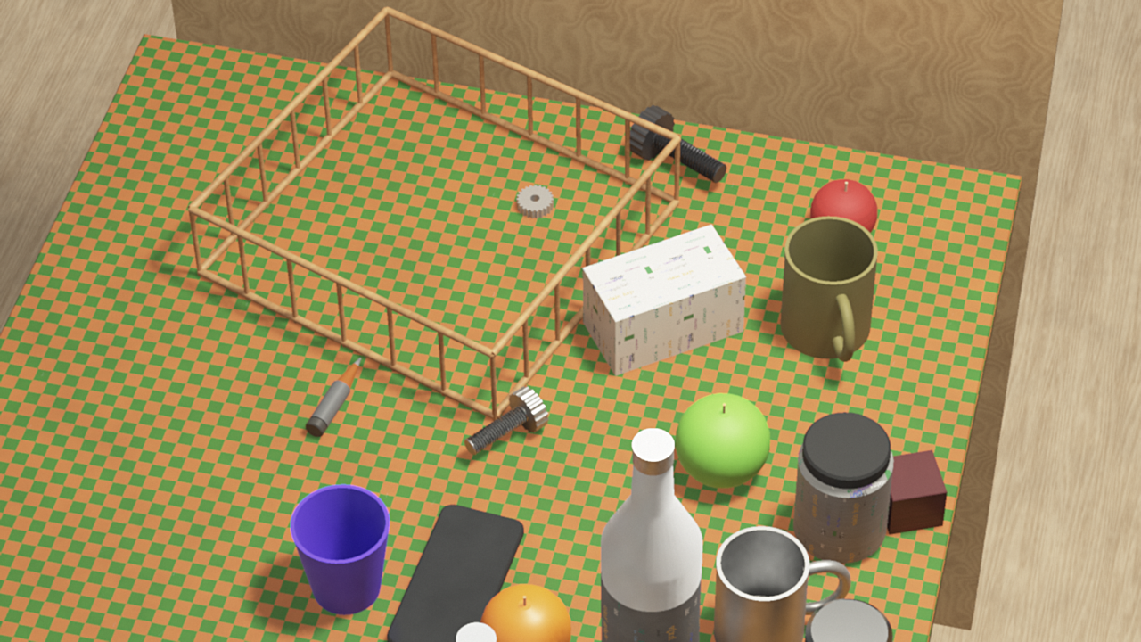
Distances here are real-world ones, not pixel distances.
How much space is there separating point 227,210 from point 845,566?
2.114 feet

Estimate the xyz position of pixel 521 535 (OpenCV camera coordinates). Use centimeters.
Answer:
(-4.0, 17.6, 257.5)

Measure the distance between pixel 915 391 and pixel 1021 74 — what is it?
1.238 feet

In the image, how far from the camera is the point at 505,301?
9.038 feet

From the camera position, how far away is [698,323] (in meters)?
2.693

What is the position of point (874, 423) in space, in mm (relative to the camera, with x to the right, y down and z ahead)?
(243, 83, 2513)

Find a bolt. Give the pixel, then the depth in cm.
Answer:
(656, 144), 284.7 cm

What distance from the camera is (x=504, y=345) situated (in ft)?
8.558

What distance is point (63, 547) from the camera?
258.0 centimetres

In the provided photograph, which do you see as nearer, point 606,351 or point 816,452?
point 816,452

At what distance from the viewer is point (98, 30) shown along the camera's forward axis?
4202 millimetres

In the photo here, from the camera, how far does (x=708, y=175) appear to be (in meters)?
2.819

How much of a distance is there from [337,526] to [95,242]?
42.9 centimetres

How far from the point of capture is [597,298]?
2670mm

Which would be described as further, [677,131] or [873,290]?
[677,131]

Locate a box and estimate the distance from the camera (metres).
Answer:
(663, 300), 2.658 metres

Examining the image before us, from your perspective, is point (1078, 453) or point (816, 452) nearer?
point (816, 452)

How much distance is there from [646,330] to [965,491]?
2.608ft

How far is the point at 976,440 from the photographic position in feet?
10.794
